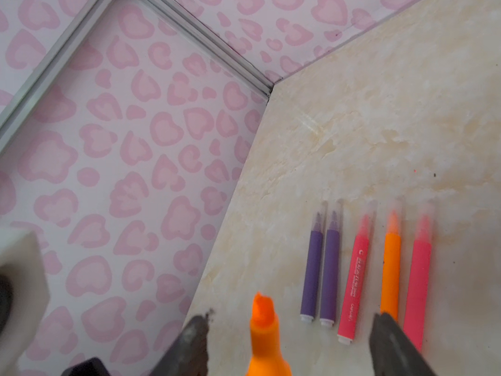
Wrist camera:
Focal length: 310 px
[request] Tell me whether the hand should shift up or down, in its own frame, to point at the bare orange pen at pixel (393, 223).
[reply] Move down.
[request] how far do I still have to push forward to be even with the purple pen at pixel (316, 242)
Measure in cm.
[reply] That'd be 24 cm.
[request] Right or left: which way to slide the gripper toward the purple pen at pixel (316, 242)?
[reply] Easy: right.
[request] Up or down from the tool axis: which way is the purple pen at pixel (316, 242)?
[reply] The gripper should go down.
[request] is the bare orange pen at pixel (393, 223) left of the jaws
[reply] No.
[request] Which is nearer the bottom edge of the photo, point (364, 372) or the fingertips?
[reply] Point (364, 372) is closer to the bottom edge than the fingertips.
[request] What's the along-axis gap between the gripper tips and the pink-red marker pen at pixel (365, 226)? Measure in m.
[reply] Approximately 0.22 m.
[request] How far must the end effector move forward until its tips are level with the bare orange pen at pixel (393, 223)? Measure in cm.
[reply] Still 19 cm.
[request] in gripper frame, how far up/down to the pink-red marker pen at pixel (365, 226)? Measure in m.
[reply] Move the gripper 0.14 m down.
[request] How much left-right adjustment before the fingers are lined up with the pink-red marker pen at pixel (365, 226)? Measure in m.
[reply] Maybe 0.09 m to the right.
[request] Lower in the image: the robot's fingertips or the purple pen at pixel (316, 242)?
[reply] The robot's fingertips are lower in the image.
